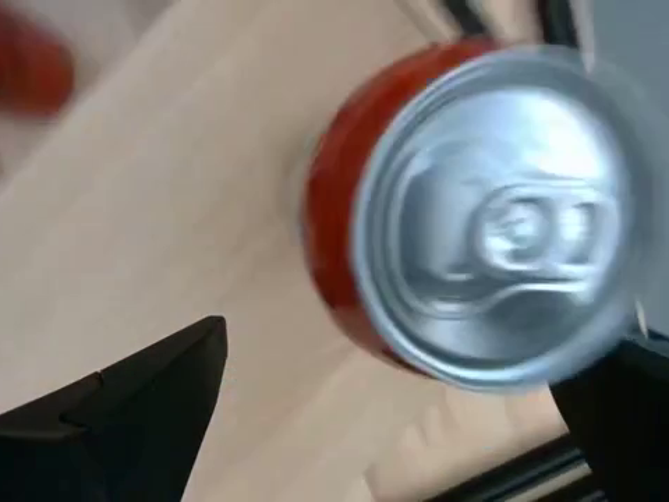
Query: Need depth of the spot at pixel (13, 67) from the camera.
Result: 23.0cm
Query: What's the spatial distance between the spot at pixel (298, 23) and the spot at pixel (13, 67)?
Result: 15.9cm
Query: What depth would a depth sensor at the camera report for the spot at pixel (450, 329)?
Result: 7.0cm
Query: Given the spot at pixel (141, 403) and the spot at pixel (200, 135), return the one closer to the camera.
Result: the spot at pixel (141, 403)
